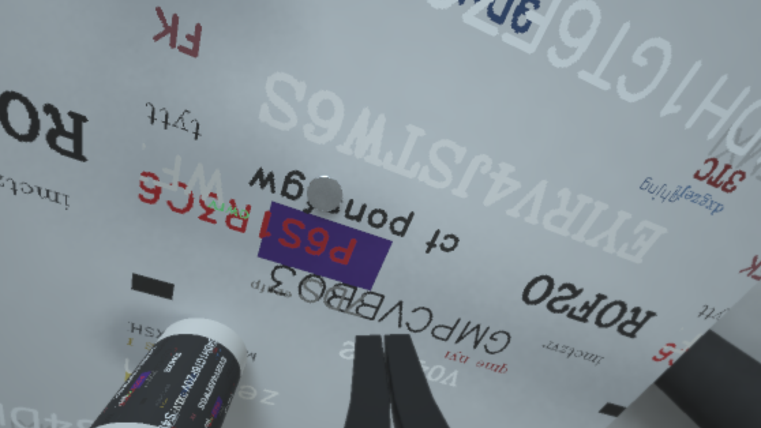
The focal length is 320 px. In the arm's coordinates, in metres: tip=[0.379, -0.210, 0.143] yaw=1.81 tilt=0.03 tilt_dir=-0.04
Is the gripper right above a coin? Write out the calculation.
Coin: pixel (325, 192)
Spot straight below the gripper: (371, 251)
Error right in the image ~ -0.024 m
Error up in the image ~ 0.036 m
Image right, in the arm's axes = (cos(yaw), sin(yaw)) = (cos(1.81), sin(1.81)) = (-0.237, 0.972)
Image up, in the arm's axes = (-sin(yaw), cos(yaw)) = (-0.972, -0.237)
Move = error right * image right + error up * image up = -0.024 * (-0.237, 0.972) + 0.036 * (-0.972, -0.237) = (-0.029, -0.032) m
Target = tip + move = (0.379, -0.210) + (-0.029, -0.032) = (0.350, -0.242) m
Length of the move = sqrt((-0.029)**2 + (-0.032)**2) = 0.043 m
Lined up (within 0.02 m)? 0.043 >= 0.02, so no
